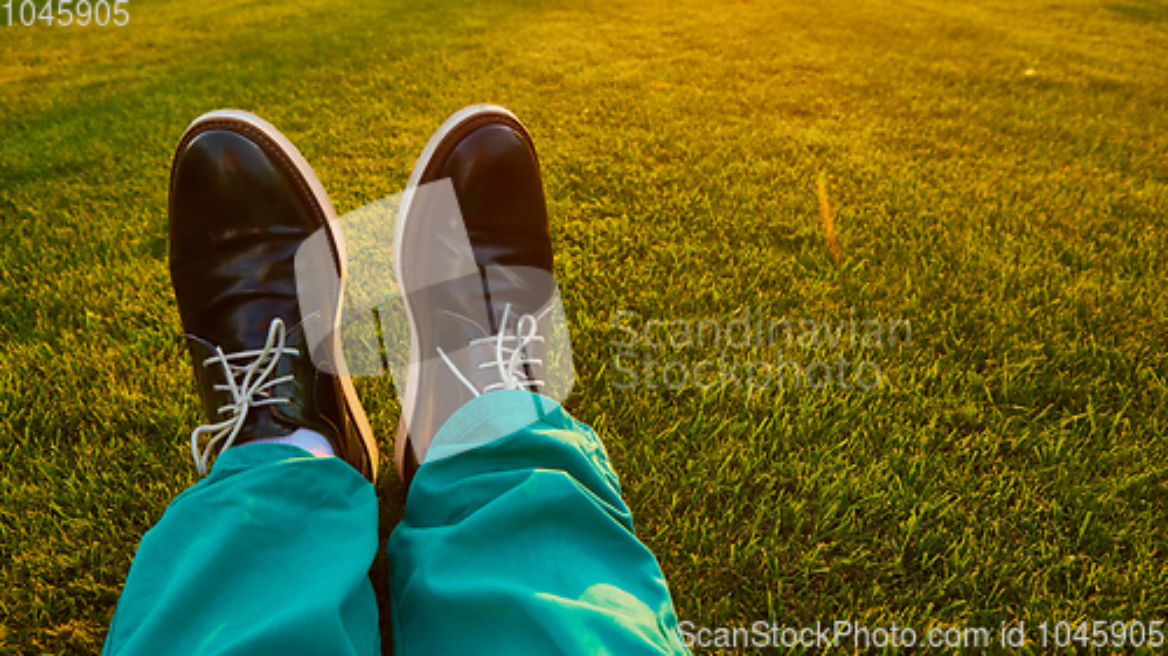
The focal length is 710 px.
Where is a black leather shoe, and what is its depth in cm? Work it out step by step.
Pixel: (470, 274)
Edge pixels: (409, 479), (489, 106)
Apparent size = √((489 − 409)² + (479 − 106)²) = 381 px
True size ≈ 27.6 cm
Distance = focal length × true size / apparent size = 710 × 27.6 / 381 = 51.4 cm
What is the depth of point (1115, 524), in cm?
41.8
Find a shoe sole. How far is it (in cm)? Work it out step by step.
Pixel: (402, 218)
Edge pixels: (398, 475), (463, 110)
Apparent size = √((463 − 398)² + (475 − 110)²) = 371 px
True size ≈ 27.2 cm
Distance = focal length × true size / apparent size = 710 × 27.2 / 371 = 52.1 cm
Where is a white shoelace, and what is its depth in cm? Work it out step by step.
Pixel: (241, 393)
Edge pixels: (197, 468), (283, 323)
Apparent size = √((283 − 197)² + (468 − 323)²) = 169 px
True size ≈ 10.3 cm
Distance = focal length × true size / apparent size = 710 × 10.3 / 169 = 43.3 cm
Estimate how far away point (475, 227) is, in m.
0.524
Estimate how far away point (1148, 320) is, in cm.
54.4
